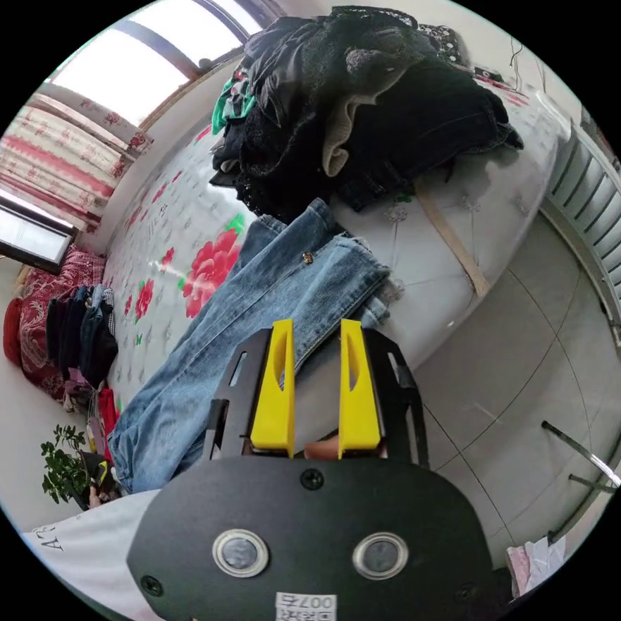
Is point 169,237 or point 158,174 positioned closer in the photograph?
point 169,237

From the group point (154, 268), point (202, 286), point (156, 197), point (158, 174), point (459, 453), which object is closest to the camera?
point (202, 286)

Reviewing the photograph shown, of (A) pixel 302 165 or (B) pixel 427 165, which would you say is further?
(A) pixel 302 165

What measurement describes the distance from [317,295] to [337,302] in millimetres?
22

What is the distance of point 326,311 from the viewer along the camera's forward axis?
8.27 inches

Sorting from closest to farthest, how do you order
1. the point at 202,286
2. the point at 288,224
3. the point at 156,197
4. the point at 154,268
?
the point at 288,224 < the point at 202,286 < the point at 154,268 < the point at 156,197

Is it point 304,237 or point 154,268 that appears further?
point 154,268

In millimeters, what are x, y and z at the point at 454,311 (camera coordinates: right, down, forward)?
(177, -1, 207)

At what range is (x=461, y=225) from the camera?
21.5cm

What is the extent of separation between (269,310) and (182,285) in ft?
0.984

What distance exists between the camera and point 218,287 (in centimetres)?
35.9

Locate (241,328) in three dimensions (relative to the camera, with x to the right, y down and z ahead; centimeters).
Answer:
(-10.5, 2.6, 28.8)

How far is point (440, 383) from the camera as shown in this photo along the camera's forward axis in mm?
841

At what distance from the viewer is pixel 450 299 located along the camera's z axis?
20.8cm

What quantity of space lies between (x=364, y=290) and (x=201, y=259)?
15.07 inches

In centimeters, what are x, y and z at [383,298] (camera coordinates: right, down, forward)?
(8.9, -1.5, 23.3)

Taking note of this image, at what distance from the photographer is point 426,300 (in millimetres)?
215

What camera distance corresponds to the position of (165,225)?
600mm

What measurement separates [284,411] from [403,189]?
341 millimetres

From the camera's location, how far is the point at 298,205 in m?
0.308

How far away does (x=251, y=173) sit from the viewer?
312 mm

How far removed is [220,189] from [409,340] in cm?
60.2

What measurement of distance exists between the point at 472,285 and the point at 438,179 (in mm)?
182
